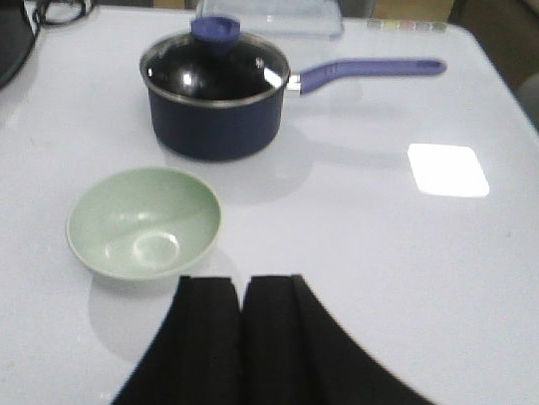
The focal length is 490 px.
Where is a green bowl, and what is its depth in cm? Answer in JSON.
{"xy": [147, 221], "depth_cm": 51.0}
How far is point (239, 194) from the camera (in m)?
0.54
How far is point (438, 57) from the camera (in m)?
0.78
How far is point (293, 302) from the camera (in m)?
0.10
